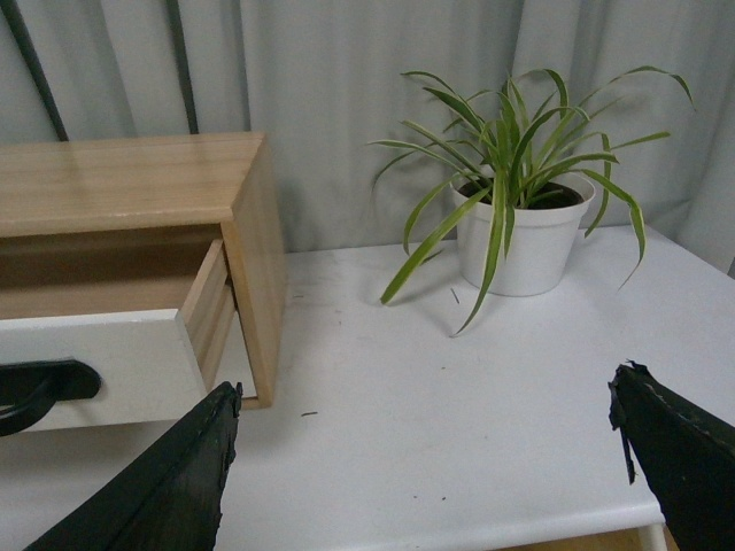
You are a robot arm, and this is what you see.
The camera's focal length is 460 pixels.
[request] Please tell me the depth of point (701,304) as seen from the camera. [mm]
[reply] I'd say 582 mm.
[request] i need the depth for point (41,113)
[mm]
[reply] Maybe 576 mm.
[request] What distance is point (517,84) from the camera at? [mm]
[reply] The camera is 595 mm from point (517,84).
[request] From where this photo was taken, how far away is point (710,56)? [mm]
[reply] That's 609 mm.
[request] What depth does the camera see point (490,131) at? [mm]
[reply] Somewhere near 609 mm.
